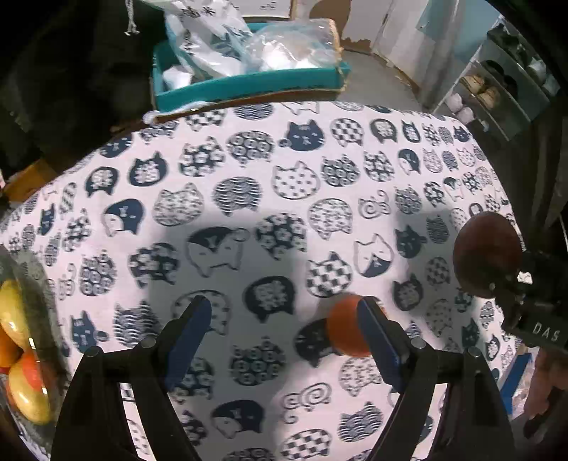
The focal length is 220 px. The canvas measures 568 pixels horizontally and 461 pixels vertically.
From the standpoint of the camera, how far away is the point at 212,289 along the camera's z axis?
14.9 cm

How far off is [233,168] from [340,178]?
3.95 inches

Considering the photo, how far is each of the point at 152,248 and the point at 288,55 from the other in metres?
0.39

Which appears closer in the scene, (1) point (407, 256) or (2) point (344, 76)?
(1) point (407, 256)

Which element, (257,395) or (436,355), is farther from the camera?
(257,395)

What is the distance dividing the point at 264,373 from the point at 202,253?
100mm

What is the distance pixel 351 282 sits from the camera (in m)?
0.17

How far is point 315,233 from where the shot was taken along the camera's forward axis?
0.590 ft

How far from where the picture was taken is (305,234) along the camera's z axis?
0.585 feet

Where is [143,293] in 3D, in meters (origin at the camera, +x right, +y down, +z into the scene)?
(-0.100, 0.039, 0.130)

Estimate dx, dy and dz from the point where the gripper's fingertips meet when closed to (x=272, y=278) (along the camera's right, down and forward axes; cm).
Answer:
(-0.7, -0.5, 3.1)

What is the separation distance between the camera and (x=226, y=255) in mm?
158

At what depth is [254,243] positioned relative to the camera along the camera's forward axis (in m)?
0.17

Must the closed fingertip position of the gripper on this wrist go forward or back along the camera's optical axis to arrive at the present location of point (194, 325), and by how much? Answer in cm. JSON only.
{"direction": "back", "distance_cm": 4.0}

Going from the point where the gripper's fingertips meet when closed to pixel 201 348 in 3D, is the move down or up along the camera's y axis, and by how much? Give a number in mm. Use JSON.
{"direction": "down", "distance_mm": 42}

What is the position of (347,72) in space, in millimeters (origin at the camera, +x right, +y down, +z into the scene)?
(124, -318, 313)

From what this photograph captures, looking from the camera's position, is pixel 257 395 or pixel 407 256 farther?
pixel 407 256

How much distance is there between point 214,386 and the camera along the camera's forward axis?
4.88 inches

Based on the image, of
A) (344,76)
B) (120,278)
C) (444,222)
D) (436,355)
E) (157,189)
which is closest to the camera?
(436,355)

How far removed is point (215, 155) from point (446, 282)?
26.6 cm

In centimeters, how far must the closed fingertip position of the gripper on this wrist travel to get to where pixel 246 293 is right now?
3.5

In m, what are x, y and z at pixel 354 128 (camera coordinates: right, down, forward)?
(0.080, -0.122, 0.209)

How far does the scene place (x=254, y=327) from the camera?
147mm

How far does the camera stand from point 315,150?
0.20 metres

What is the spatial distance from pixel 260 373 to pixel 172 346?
0.09 m

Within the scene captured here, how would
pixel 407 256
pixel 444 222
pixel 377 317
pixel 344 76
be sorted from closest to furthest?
pixel 377 317 → pixel 407 256 → pixel 444 222 → pixel 344 76

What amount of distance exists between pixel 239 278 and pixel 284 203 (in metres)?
0.07
